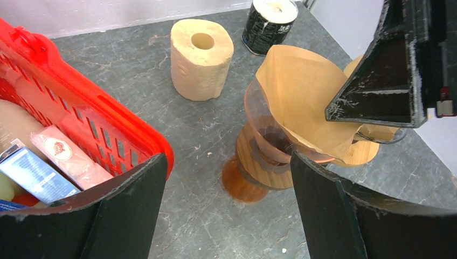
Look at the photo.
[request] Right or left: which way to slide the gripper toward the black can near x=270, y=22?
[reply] right
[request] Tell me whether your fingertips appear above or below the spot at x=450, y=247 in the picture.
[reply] above
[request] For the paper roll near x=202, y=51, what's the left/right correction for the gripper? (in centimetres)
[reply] left by 5 centimetres
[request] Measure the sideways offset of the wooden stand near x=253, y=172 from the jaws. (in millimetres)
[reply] right by 27 millimetres
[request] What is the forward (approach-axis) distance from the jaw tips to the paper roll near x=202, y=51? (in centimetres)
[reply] around 27 centimetres
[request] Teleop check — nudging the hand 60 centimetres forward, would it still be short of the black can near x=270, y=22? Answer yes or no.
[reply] no
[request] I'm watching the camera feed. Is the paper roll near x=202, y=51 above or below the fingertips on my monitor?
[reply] above
